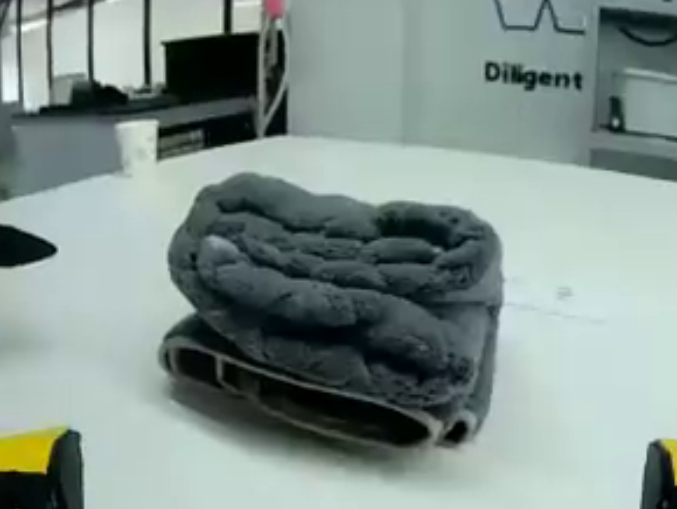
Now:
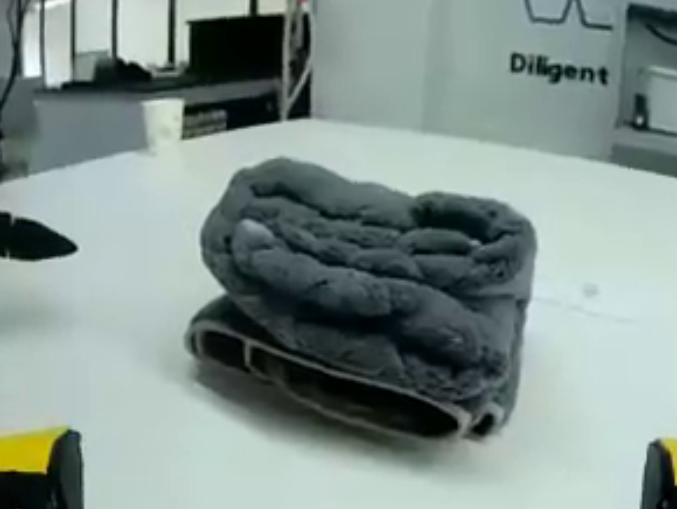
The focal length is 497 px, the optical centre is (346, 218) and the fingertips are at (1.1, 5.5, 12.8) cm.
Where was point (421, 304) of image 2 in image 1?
[385, 313]
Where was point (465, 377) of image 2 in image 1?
[432, 384]
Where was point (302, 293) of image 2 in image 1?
[268, 306]
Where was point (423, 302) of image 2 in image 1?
[387, 311]
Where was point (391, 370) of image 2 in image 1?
[357, 379]
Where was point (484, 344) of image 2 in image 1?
[450, 351]
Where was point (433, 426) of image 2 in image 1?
[405, 434]
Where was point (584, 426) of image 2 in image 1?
[563, 429]
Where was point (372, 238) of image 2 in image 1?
[336, 250]
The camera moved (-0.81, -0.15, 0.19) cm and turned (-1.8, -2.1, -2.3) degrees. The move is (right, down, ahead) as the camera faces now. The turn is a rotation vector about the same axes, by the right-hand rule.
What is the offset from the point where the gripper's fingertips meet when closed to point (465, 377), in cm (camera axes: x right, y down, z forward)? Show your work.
In image 1: (432, 384)
Lens distortion: too large to triangulate
Depth ≈ 17.8 cm
Right of the camera ≈ 4.5 cm
Down from the camera ≈ 6.0 cm
From the fingertips = (right, down, depth) - fingertips = (4.5, 6.0, 17.8) - (1.1, 5.5, 12.8) = (3.4, 0.5, 5.0) cm
Between the fingers? no
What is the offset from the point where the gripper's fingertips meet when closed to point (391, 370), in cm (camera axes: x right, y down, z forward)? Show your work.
In image 1: (357, 379)
Lens distortion: small
With the camera's turn undone = (357, 379) rotated by (1.8, 2.1, 2.3) degrees = (369, 363)
Parallax in x = 369 - 391 = -22 px
Pixels from centre = 369 - 346 = 23 px
Depth = (focal length × move right - pixels from centre × move ahead) / parallax = (497 × (-0.81) - 23 × 0.19) / (-22) = (-402.57 - 4.37) / (-22) = -406.94 / (-22) = 18.5 cm
Right of the camera = (x - centre x) × depth / focal length = (391 - 346) × 18.5 / 497 = 1.7 cm
Down from the camera = (y - centre y) × depth / focal length = (370 - 218) × 18.5 / 497 = 5.7 cm
From the fingertips = (right, down, depth) - fingertips = (1.7, 5.7, 18.5) - (1.1, 5.5, 12.8) = (0.6, 0.2, 5.7) cm
Between the fingers? no
